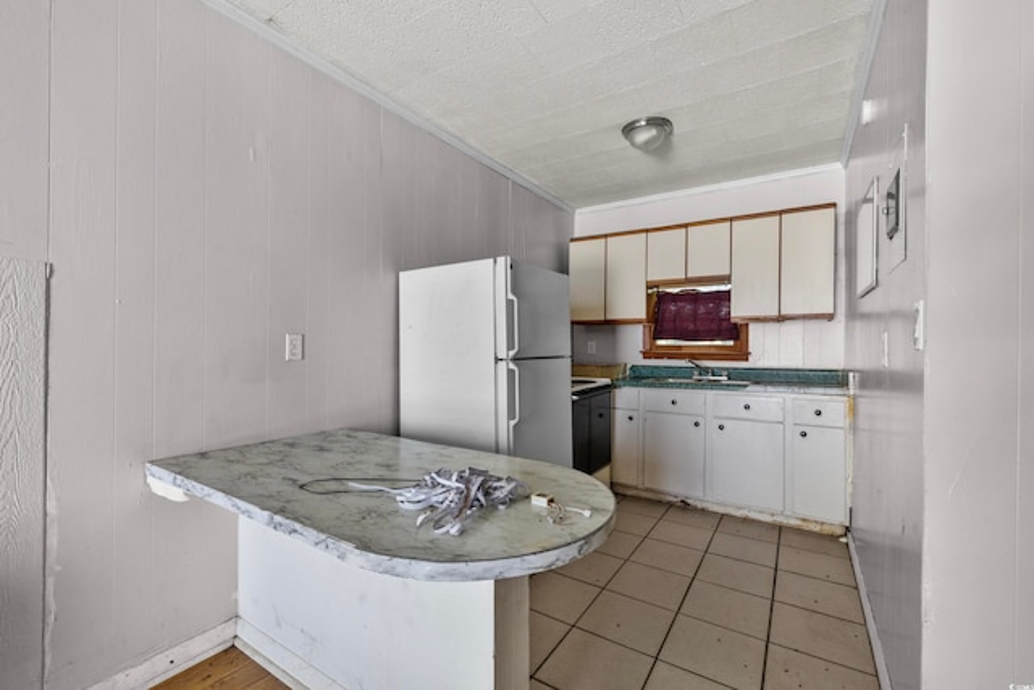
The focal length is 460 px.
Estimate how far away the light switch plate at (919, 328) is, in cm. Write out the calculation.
Endpoints: (919, 300), (918, 351)
True span ≈ 13.0 cm
Span in pixels = √((919 - 918)² + (351 - 300)²) = 51 px
Depth = focal length × true span / span in pixels = 460 × 13.0 / 51 = 117.3 cm
